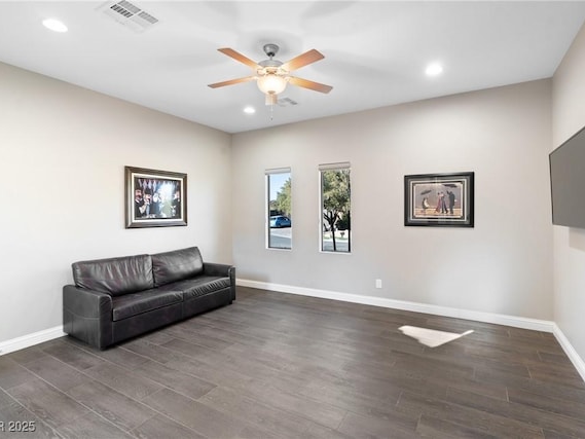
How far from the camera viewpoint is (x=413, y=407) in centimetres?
220

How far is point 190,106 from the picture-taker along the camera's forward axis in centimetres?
458

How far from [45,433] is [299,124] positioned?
475 cm

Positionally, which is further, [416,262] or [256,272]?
[256,272]

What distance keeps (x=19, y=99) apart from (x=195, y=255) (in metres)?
2.82

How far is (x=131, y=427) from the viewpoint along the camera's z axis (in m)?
2.11

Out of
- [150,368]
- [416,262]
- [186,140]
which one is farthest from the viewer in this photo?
[186,140]

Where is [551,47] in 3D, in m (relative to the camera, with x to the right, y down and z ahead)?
(2.45, -1.62, 2.81)

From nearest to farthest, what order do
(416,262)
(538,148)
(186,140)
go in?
(538,148), (416,262), (186,140)

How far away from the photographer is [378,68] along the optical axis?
3.30m

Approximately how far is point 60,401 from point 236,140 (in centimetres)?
474

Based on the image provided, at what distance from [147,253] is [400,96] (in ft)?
13.9

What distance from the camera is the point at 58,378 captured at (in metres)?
2.75

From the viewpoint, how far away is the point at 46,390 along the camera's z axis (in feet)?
8.46

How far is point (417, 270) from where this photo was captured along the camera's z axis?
14.0 ft

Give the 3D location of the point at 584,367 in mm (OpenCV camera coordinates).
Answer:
(2437, 1234, 2463)

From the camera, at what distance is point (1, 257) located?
328cm

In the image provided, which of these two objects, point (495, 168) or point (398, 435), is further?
point (495, 168)

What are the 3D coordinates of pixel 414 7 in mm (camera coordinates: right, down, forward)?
(940, -1622, 2321)

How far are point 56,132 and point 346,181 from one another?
12.6 feet

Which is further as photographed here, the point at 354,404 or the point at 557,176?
the point at 557,176

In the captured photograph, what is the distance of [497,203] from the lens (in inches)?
148

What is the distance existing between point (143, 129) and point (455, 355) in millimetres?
4903
